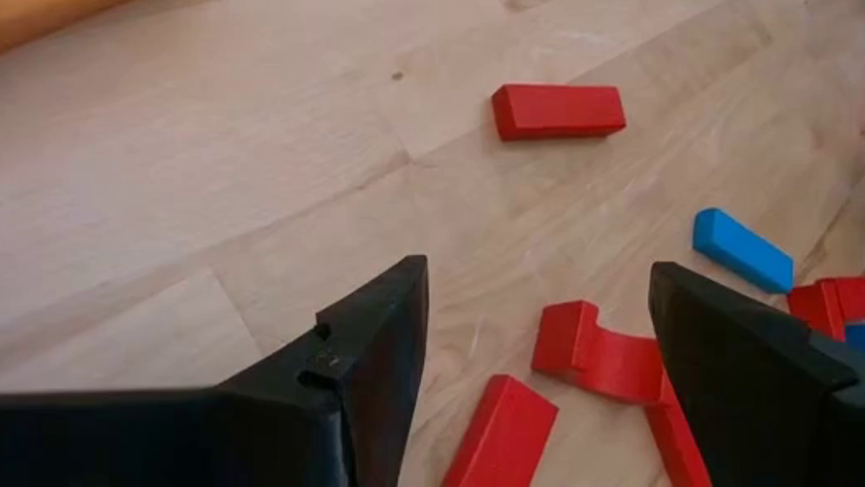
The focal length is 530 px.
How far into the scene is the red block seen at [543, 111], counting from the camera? 269 mm
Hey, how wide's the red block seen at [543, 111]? 27 mm
